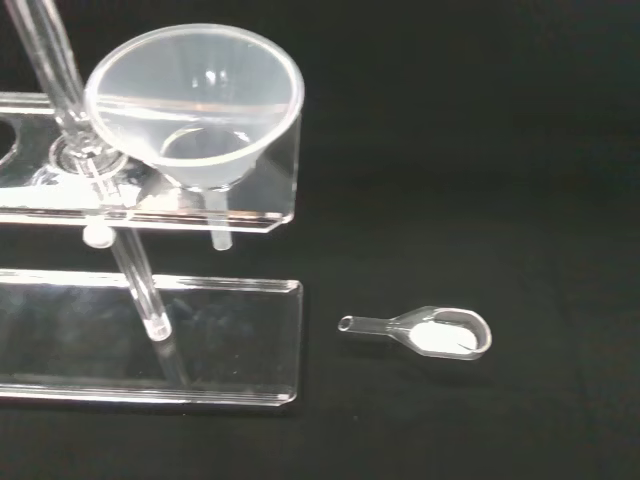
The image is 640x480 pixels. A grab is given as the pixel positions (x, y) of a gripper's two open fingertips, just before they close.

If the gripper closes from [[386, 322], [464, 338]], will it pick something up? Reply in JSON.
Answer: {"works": false, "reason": "slips"}

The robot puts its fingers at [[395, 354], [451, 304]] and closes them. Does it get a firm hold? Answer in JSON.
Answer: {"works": false, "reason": "slips"}

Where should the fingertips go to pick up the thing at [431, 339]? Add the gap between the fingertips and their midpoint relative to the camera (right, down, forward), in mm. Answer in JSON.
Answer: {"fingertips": [[423, 302], [424, 356]], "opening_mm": 43, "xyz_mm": [73, 63, 439]}

